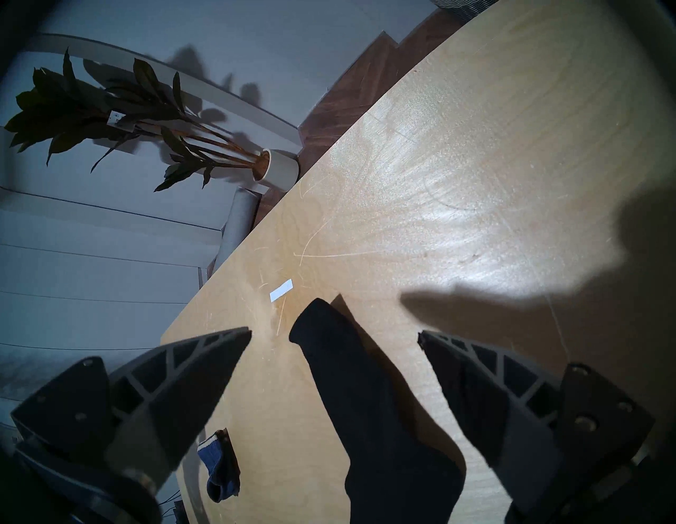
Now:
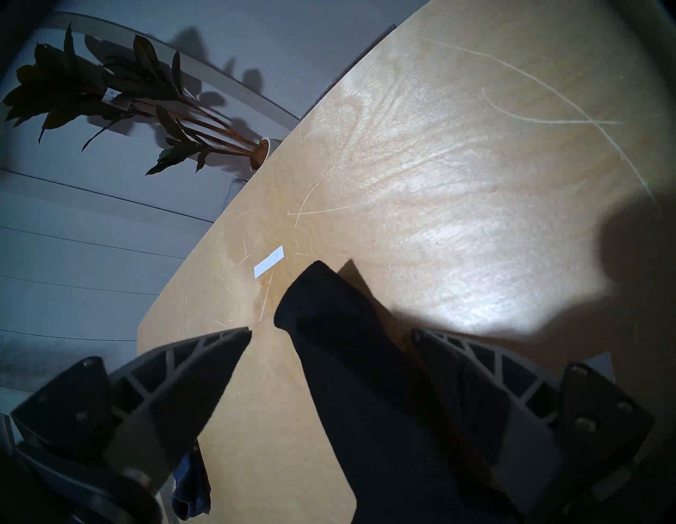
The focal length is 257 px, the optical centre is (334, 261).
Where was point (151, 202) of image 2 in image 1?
[158, 214]
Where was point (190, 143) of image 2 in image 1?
[194, 158]
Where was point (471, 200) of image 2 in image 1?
[413, 260]
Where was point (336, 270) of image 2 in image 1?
[330, 302]
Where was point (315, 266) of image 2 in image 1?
[316, 302]
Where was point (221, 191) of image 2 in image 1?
[226, 201]
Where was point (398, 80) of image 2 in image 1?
[370, 161]
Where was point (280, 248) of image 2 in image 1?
[289, 281]
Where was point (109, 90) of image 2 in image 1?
[113, 113]
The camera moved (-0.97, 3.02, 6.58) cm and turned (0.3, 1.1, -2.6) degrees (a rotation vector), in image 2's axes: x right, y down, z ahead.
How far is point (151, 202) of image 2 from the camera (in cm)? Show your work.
Match in image 1: (158, 214)
Lens distortion: too large to triangulate
Depth: about 192.0 cm
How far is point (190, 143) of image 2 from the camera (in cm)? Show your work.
Match in image 1: (194, 158)
Lens distortion: too large to triangulate
Depth: about 117.9 cm
